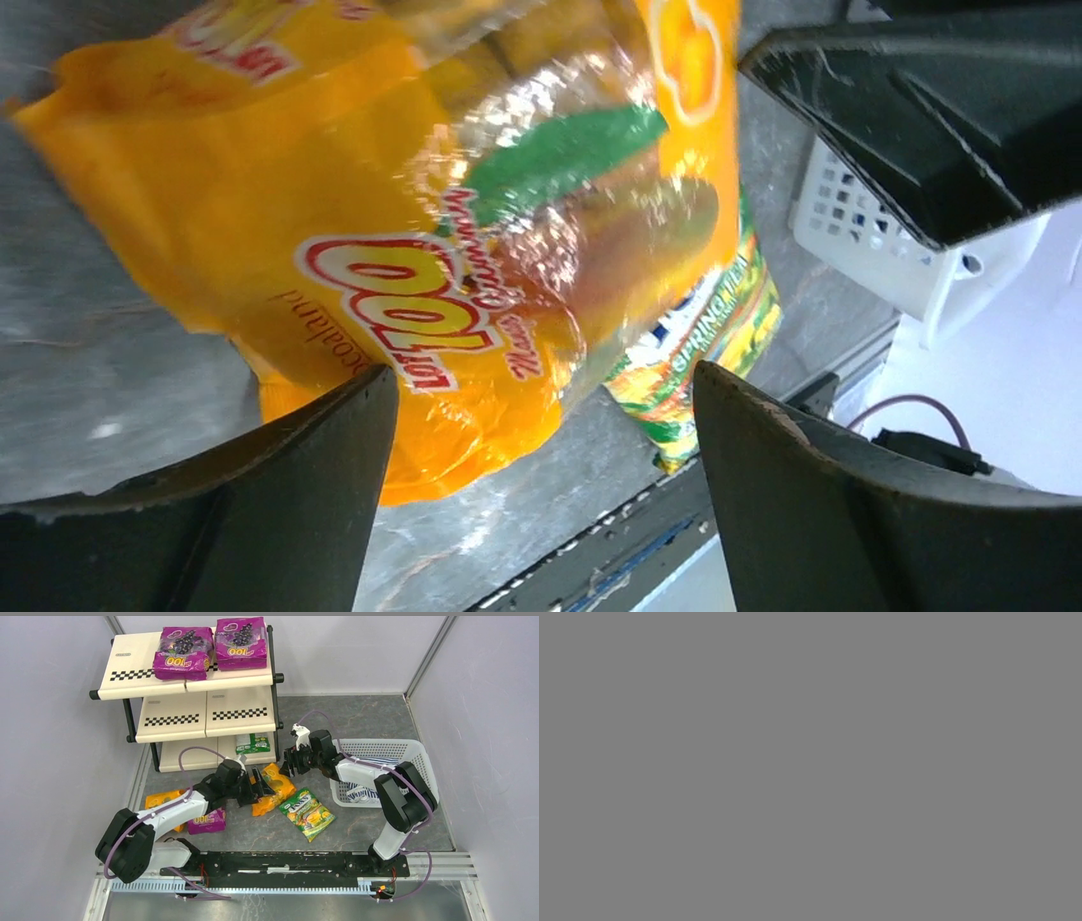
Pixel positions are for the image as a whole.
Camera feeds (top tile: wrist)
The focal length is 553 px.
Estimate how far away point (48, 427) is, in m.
0.13
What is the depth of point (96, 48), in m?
0.11
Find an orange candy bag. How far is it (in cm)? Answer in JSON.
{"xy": [384, 217], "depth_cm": 10.5}
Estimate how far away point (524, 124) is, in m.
0.11
